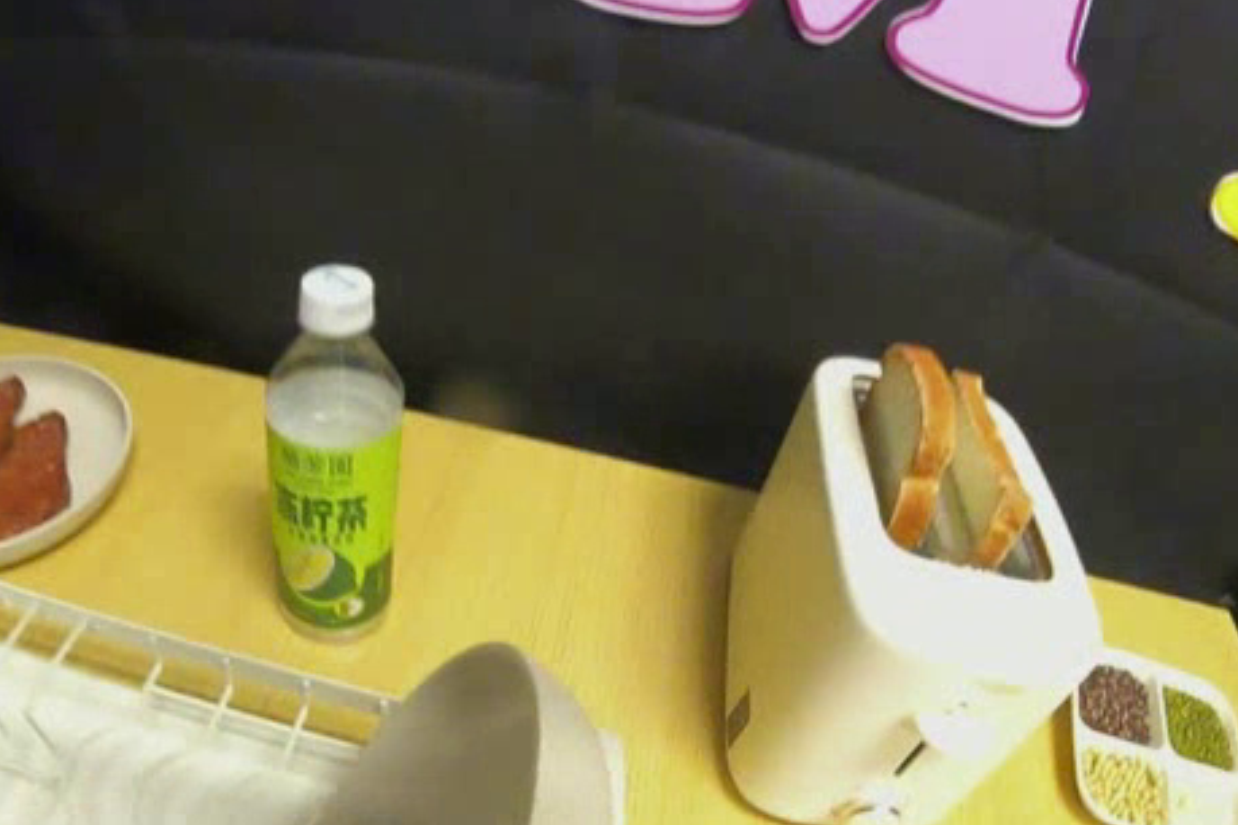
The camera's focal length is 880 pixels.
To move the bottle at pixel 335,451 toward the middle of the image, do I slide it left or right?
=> right
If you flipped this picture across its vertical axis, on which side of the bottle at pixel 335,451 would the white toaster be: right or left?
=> left
